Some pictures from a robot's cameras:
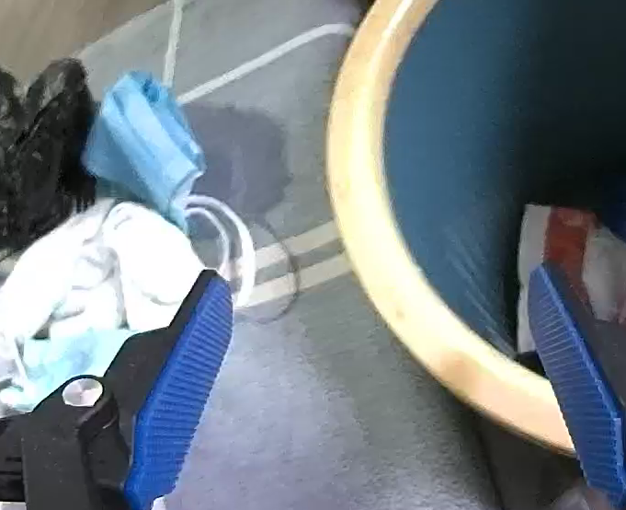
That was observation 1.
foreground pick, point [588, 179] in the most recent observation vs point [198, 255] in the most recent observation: point [198, 255] in the most recent observation
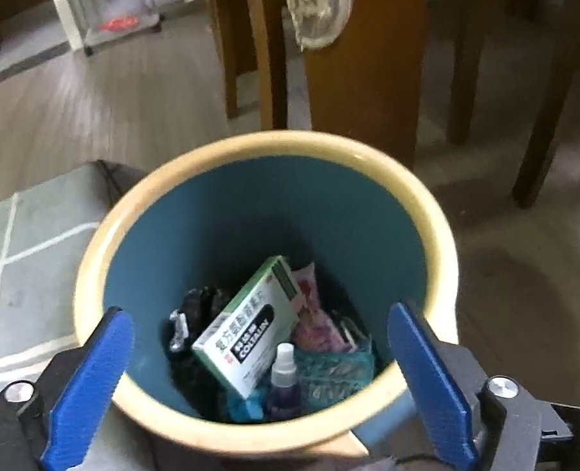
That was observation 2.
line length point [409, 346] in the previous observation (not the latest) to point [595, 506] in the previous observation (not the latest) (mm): 85
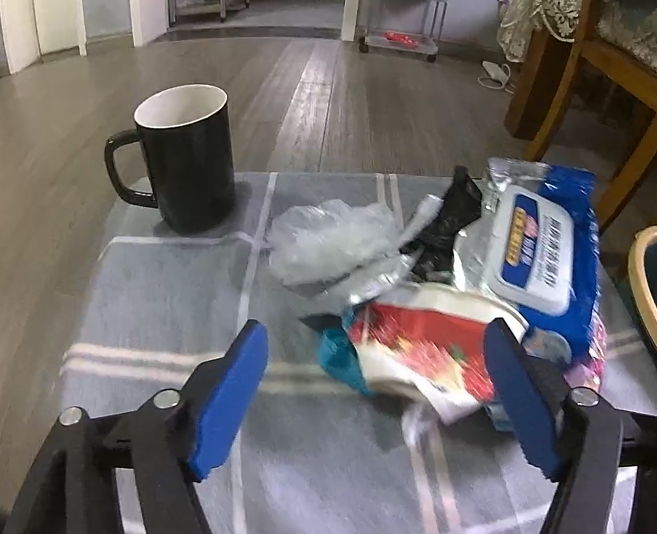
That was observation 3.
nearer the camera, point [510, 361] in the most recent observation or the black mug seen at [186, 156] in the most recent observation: point [510, 361] in the most recent observation
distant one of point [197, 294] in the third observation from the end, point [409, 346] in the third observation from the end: point [409, 346] in the third observation from the end
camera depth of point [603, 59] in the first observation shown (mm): 281
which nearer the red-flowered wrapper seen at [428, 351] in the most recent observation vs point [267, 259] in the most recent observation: red-flowered wrapper seen at [428, 351] in the most recent observation
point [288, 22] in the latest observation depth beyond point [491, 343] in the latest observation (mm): 1605
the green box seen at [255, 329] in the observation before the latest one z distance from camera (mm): 351
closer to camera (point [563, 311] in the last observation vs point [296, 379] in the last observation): point [563, 311] in the last observation
